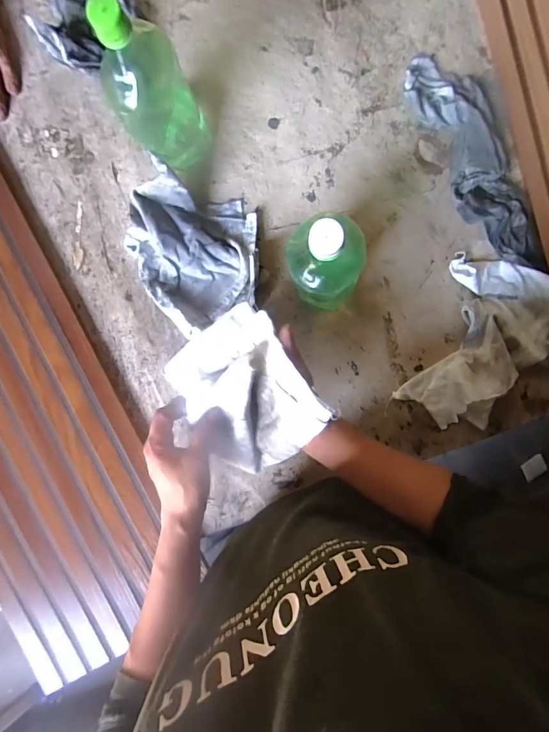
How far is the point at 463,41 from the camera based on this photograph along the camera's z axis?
0.577 m

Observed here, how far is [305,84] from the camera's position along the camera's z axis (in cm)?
57.3

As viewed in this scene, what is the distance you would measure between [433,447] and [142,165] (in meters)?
0.555

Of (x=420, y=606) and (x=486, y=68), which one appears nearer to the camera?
(x=420, y=606)

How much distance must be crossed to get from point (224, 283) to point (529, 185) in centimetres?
43.9

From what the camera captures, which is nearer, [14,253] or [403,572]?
[403,572]

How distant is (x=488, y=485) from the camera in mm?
1279

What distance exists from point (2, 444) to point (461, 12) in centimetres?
86.7

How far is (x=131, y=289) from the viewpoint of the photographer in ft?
1.792

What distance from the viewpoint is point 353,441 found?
0.393 m

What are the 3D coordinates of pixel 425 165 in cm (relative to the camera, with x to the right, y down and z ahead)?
(21.6, -27.8, 55.6)

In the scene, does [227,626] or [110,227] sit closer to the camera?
[227,626]

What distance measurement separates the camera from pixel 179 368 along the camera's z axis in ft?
1.379

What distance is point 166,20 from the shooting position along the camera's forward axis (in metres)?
0.586

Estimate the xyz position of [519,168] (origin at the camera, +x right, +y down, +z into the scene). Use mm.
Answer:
(350, -275, 544)

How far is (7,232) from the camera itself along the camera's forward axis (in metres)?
0.548

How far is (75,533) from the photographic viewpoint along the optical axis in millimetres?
496

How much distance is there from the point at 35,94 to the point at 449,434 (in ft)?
2.387

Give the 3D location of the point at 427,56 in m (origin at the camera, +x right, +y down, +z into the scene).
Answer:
(0.220, -0.430, 0.571)

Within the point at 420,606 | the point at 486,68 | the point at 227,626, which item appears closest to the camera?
the point at 420,606

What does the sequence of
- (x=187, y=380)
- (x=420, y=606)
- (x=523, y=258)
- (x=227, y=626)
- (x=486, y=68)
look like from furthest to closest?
1. (x=486, y=68)
2. (x=523, y=258)
3. (x=187, y=380)
4. (x=227, y=626)
5. (x=420, y=606)

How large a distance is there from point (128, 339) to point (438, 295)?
431 millimetres

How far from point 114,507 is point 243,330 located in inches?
11.68
